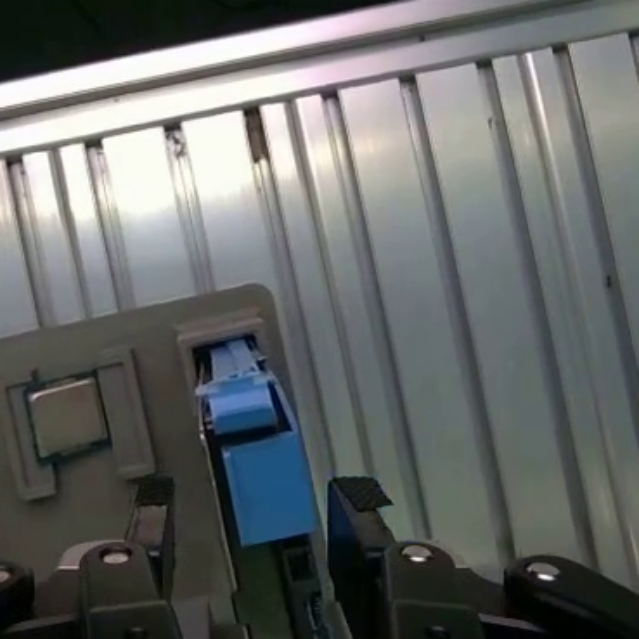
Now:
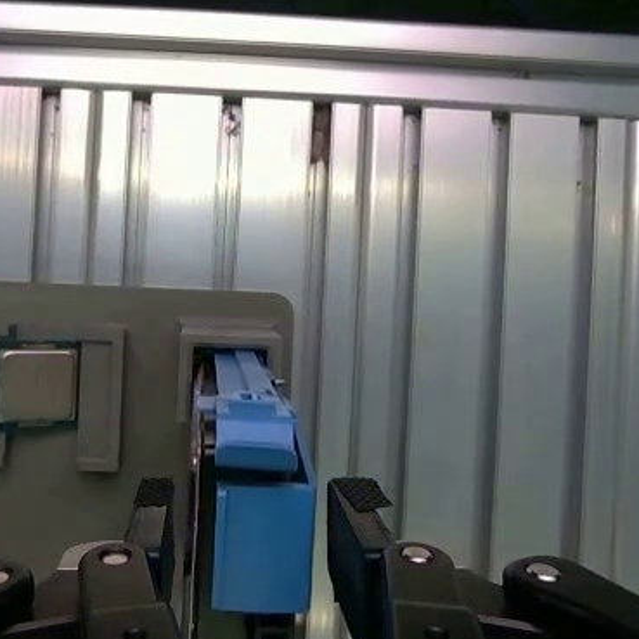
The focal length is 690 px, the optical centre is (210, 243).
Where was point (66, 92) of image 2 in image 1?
[27, 157]
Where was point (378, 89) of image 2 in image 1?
[295, 84]
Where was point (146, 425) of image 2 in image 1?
[170, 425]
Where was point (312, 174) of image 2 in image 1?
[258, 171]
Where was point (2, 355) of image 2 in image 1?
[31, 399]
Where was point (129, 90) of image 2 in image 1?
[80, 142]
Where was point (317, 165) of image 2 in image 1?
[261, 162]
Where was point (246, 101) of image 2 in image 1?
[185, 124]
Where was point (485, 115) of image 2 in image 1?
[393, 82]
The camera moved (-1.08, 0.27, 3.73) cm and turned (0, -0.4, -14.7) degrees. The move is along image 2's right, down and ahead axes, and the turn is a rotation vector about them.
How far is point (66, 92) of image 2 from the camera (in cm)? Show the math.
Same point in image 1: (27, 157)
Lens distortion: small
With the camera's turn undone = (27, 157) rotated by (0, 0.4, 14.7) degrees = (60, 114)
Parallax in y = 114 - 92 = 22 px
Pixels from centre = 114 - 243 = -129 px
Depth = (focal length * move down - pixels from centre * move ahead) / parallax = (690 * 0.27 - (-129) * 3.73) / 22 = (186.3 - (-481.17)) / 22 = 667.47 / 22 = 30.3 cm
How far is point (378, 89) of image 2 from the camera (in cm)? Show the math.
Same point in image 1: (295, 84)
Lens distortion: small
With the camera's turn undone = (295, 84) rotated by (0, 0.4, 14.7) degrees = (337, 111)
Parallax in x = 337 - 378 = -41 px
Pixels from centre = 337 - 210 = 127 px
Depth = (focal length * move right - pixels from centre * move ahead) / parallax = (690 * (-1.08) - 127 * 3.73) / (-41) = (-745.2 - 473.71) / (-41) = -1218.91 / (-41) = 29.7 cm
